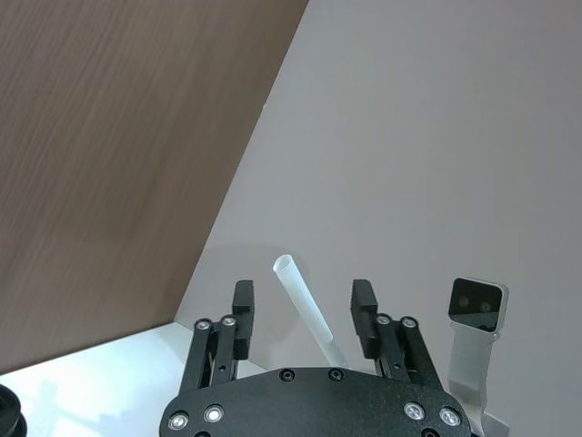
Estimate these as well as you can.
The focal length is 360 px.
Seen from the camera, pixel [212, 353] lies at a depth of 15.5cm.
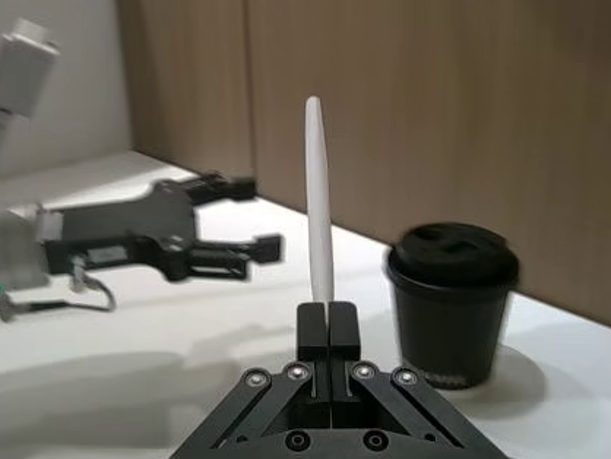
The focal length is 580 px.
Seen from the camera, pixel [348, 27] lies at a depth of 55.3cm.
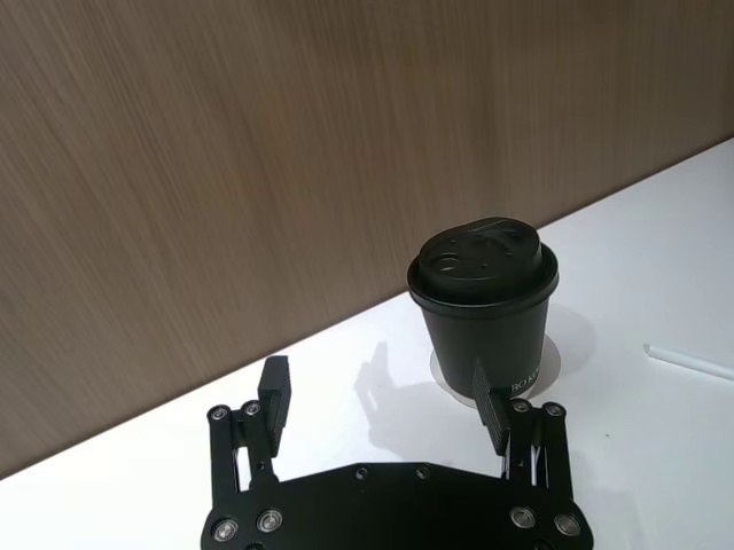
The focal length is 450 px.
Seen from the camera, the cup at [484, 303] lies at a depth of 24.6cm.
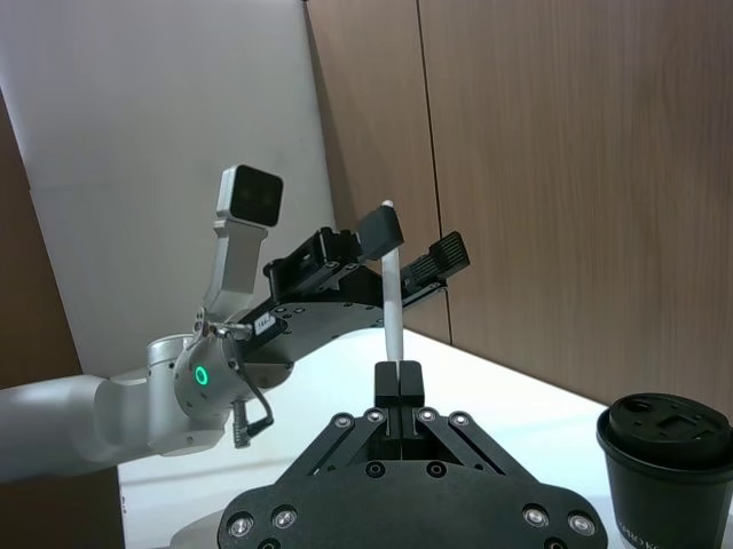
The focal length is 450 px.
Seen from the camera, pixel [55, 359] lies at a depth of 81.7cm.
